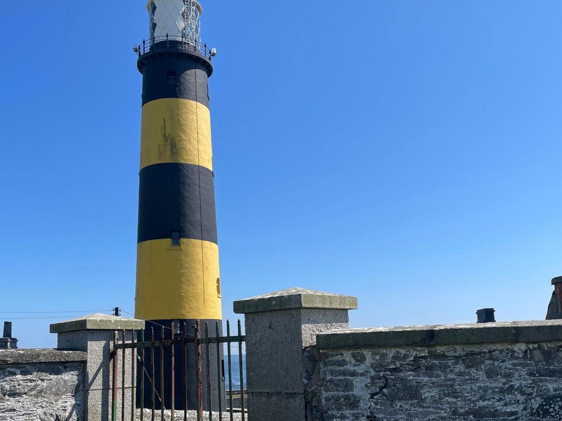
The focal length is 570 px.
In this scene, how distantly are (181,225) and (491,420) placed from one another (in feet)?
33.8

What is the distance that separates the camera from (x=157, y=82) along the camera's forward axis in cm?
1556

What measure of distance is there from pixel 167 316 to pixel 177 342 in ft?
24.9

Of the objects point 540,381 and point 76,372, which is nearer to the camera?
point 540,381

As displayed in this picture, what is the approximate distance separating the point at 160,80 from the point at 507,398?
12894 millimetres

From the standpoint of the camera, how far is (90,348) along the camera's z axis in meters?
7.01

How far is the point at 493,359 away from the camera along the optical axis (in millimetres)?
4947

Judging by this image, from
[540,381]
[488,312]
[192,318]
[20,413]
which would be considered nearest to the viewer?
[540,381]

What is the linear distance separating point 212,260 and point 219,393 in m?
8.91

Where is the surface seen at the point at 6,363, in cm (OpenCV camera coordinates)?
(-301, 168, 647)

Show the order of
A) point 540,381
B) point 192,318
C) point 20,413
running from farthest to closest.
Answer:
point 192,318 > point 20,413 > point 540,381

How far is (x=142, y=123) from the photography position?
608 inches

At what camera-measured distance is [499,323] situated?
16.7 feet

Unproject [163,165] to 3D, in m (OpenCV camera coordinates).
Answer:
(-2.94, -1.15, 14.59)

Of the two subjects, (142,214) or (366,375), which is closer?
(366,375)

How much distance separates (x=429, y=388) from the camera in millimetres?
5117

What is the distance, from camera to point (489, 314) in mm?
11779

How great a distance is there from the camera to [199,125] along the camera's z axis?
15.4m

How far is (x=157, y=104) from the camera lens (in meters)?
15.3

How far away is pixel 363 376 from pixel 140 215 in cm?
1048

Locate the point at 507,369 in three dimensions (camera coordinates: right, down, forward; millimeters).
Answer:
(1951, 1373, 4897)

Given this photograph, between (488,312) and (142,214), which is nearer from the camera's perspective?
(488,312)

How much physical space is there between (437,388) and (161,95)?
12138 millimetres
